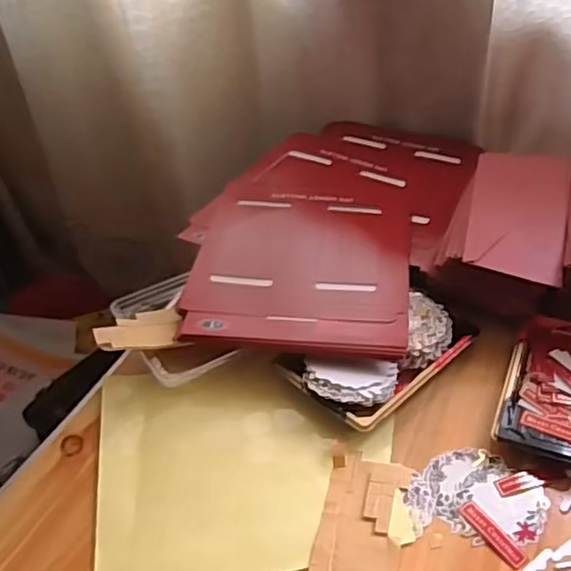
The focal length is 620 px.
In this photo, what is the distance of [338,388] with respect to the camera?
0.50 metres

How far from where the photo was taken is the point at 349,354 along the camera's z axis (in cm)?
53.5

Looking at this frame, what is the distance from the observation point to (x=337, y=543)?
0.42 m

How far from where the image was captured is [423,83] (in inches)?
31.63

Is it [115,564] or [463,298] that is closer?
[115,564]

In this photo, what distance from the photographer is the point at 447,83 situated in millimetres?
789

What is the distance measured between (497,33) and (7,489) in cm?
64.5

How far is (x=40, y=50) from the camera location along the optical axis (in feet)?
3.27

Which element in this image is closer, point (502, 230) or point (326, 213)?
point (502, 230)

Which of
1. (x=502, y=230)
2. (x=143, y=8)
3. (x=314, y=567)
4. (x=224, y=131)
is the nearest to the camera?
(x=314, y=567)

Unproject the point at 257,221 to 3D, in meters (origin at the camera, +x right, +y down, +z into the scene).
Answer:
(-0.026, -0.064, 0.673)

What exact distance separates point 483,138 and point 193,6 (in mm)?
402

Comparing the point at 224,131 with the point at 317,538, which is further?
the point at 224,131

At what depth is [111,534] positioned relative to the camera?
0.45m

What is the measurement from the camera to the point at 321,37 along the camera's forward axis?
0.81 meters

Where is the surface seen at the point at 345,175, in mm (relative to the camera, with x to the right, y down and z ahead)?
(76, -128, 751)

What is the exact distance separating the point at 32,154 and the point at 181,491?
86.1 centimetres

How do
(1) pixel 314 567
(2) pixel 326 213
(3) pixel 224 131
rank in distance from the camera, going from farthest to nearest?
(3) pixel 224 131 > (2) pixel 326 213 > (1) pixel 314 567

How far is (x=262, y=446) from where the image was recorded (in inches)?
19.86

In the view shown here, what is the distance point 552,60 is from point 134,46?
19.97 inches

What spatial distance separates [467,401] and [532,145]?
0.39 metres

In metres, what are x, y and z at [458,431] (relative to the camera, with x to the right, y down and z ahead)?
(0.147, 0.123, 0.498)

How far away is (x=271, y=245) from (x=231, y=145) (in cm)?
35.3
